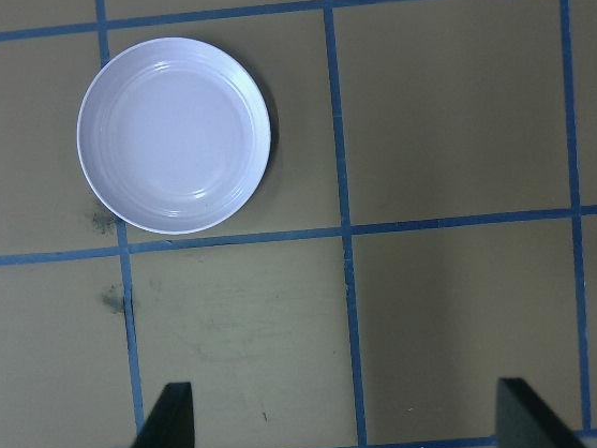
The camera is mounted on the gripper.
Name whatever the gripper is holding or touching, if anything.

Nothing

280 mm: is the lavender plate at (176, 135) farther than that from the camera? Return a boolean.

True

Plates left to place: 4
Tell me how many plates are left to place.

4 plates

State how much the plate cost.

I can't tell the plate's price from a photo.

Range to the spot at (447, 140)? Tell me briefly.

Depth: 514 mm.

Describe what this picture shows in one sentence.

A pale lavender round plate sits on a tan surface marked with a grid of dark blue lines, with two dark gripper tips at the bottom edge.

